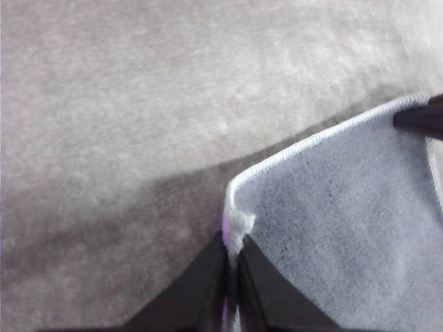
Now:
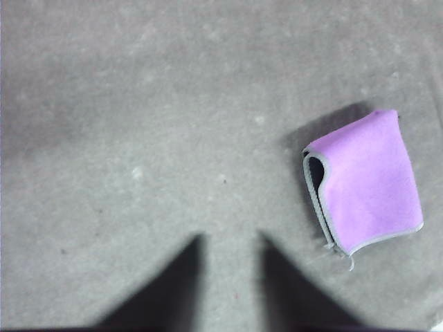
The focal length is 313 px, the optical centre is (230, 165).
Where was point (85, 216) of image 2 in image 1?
out of view
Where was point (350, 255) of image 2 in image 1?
out of view
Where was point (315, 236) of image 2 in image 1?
out of view
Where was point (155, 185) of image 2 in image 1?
out of view
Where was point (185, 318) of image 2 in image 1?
on the gripper
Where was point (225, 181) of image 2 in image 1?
out of view
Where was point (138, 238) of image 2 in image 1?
out of view
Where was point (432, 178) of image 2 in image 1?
out of view
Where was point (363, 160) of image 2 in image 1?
out of view
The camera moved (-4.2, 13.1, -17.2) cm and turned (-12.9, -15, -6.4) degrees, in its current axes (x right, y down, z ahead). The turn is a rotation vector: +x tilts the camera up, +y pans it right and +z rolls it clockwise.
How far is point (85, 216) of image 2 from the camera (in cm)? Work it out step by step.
Match in image 1: out of view, so can't triangulate
Depth ≈ 26.5 cm
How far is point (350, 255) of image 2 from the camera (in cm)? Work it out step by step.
Match in image 1: out of view, so can't triangulate
Depth ≈ 33.2 cm
